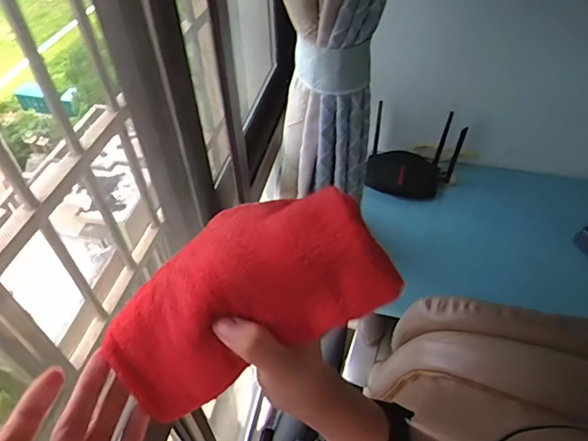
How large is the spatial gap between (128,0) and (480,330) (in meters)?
0.543

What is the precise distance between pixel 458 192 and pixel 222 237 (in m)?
1.016

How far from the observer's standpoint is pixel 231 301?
10.17 inches

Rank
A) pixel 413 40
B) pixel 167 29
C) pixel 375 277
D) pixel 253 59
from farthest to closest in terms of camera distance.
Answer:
pixel 253 59, pixel 413 40, pixel 167 29, pixel 375 277

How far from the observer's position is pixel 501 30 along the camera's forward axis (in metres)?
0.701

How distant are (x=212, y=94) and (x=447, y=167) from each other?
28.34 inches

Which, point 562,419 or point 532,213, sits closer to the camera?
point 562,419

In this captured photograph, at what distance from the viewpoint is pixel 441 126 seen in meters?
1.150

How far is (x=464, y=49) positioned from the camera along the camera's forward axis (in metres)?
0.841

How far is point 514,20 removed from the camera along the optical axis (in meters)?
0.644

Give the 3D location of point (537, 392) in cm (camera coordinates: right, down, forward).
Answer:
(27.9, 19.7, 52.4)

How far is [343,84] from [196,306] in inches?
22.34

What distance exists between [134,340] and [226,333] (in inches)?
2.66

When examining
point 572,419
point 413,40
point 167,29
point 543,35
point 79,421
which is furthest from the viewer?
point 413,40

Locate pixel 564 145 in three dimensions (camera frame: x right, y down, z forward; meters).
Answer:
(0.598, -0.166, 1.011)

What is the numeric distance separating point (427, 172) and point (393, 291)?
981 millimetres

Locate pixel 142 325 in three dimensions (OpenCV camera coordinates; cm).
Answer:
(-9.5, 6.6, 28.7)

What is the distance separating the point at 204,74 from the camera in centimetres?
60.4

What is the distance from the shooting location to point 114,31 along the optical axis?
1.412 feet

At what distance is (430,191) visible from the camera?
3.818 feet

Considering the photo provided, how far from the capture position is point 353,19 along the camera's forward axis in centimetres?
64.6

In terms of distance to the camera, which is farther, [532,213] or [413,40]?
[532,213]

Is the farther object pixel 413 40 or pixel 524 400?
pixel 413 40
